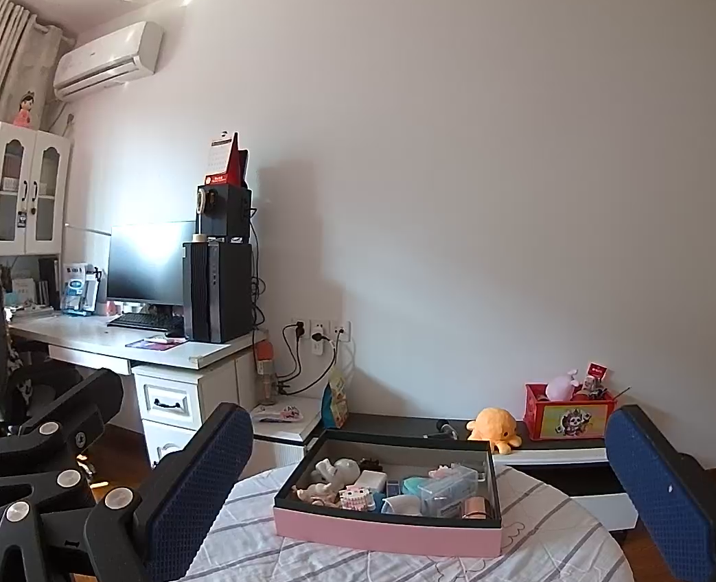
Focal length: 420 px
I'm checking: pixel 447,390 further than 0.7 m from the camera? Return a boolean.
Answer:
true
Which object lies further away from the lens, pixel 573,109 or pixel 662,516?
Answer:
pixel 573,109
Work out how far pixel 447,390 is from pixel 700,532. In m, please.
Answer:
1.65 m
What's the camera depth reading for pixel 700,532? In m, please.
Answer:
0.06 m
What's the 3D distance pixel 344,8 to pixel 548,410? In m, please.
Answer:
1.94 m
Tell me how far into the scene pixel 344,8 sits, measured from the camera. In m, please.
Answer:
1.67 m
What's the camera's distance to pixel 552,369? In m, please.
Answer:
1.56 m
